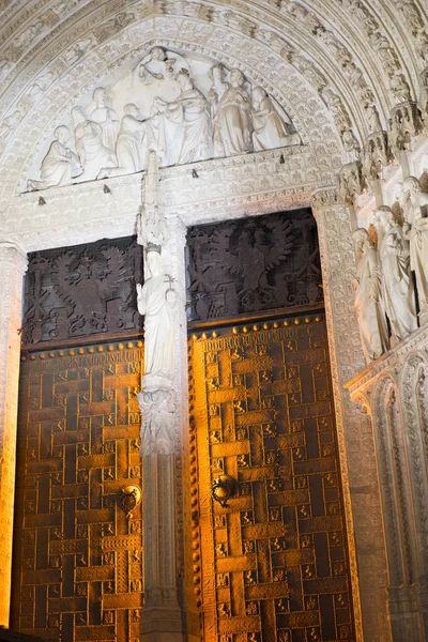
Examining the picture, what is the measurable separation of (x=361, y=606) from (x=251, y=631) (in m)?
1.35

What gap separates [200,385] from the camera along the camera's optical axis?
10703 mm

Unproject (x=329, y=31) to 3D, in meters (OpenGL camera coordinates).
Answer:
(1.38, 3.46, -10.65)

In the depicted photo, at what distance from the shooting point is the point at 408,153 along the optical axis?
944 cm

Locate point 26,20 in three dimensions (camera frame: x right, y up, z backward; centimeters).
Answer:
(-243, 388, -1150)

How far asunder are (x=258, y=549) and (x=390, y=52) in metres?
5.64

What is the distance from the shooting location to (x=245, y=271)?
10969mm

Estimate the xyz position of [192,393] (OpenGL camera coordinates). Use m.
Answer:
(-0.26, -0.87, -10.70)

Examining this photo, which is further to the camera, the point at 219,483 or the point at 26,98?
the point at 26,98

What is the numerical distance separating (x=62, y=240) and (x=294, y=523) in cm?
471

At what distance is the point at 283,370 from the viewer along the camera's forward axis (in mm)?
10477

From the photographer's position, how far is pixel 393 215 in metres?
9.54

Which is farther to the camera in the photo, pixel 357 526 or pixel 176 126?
pixel 176 126

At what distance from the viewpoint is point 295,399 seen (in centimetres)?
1033

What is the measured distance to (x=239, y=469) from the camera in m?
10.2

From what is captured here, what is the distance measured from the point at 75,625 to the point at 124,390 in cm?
277

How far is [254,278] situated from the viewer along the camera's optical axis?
1091 cm

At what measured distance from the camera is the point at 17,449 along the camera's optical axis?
36.1 ft

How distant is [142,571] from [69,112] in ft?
20.2

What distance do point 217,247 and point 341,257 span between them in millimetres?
1726

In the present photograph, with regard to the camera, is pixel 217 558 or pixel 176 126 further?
pixel 176 126
